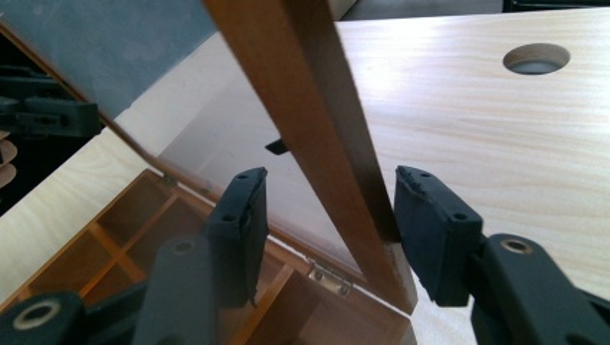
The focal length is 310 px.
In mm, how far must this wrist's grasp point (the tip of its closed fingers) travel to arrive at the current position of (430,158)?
170

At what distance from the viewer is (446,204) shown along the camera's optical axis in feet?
0.252

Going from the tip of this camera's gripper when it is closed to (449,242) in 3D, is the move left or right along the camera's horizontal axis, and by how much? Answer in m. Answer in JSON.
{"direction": "right", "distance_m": 0.025}

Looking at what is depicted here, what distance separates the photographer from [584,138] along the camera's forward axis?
0.220 meters

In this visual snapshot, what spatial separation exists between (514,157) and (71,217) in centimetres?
46.5

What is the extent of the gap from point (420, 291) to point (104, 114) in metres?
0.255

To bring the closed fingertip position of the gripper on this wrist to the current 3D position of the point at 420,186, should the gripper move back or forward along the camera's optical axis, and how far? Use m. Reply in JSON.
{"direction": "back", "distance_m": 0.024}

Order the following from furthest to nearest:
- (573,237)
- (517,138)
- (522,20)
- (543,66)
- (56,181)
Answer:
(56,181)
(522,20)
(543,66)
(517,138)
(573,237)

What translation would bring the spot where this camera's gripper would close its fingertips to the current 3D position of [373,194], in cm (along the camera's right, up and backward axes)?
(0.7, 0.1, 3.9)

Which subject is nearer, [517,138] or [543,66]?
[517,138]

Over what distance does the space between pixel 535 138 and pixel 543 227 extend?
7.7 centimetres

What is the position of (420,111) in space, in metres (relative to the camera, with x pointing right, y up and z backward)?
(0.109, 0.057, -0.292)

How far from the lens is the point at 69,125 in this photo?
0.206 m

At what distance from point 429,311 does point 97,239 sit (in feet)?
0.854

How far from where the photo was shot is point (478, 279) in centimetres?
7.0

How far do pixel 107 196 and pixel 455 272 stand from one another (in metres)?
0.411

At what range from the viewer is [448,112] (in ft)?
0.916

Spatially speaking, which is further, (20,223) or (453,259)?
(20,223)

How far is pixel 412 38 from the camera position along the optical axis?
378 mm

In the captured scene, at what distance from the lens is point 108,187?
0.391 meters

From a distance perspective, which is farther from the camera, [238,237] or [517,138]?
[517,138]

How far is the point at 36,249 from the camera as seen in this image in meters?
0.357

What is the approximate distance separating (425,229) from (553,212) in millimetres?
169

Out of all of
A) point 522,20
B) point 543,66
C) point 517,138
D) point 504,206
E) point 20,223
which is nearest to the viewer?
point 504,206

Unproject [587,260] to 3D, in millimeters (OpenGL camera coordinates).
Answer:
(158, -50, -173)

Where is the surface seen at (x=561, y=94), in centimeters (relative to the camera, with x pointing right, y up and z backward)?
(20.8, 6.3, -25.0)

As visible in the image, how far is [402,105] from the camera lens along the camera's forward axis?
30.5cm
